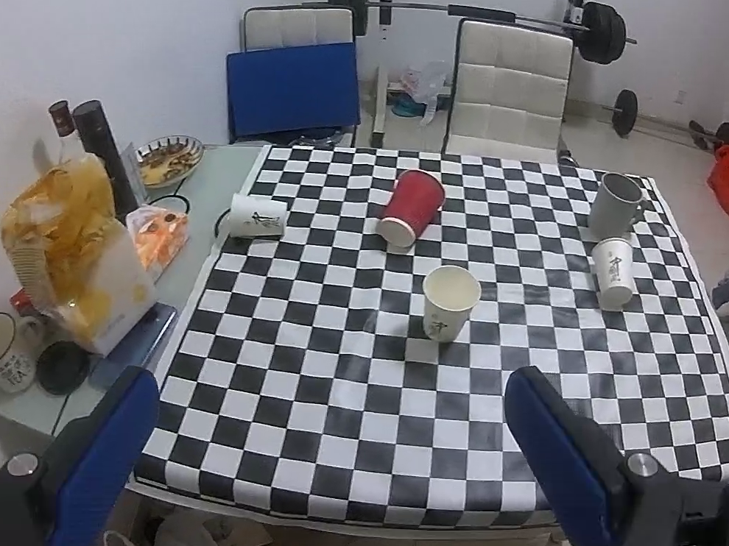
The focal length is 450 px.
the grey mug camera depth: 27 in
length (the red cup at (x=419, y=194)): 5 in
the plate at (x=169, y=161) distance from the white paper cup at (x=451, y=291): 26 in
